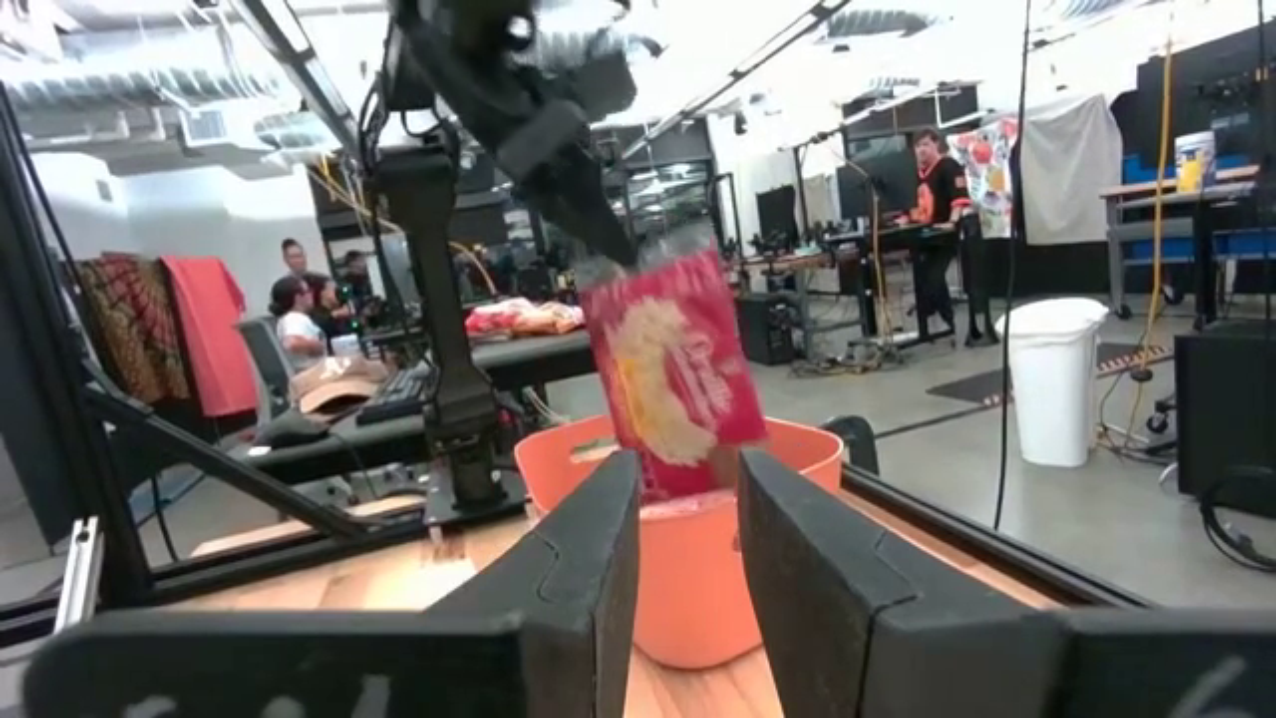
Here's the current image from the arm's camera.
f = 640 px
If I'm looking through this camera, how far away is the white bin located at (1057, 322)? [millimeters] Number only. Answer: 2395
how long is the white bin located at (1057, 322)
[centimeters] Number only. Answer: 66.1
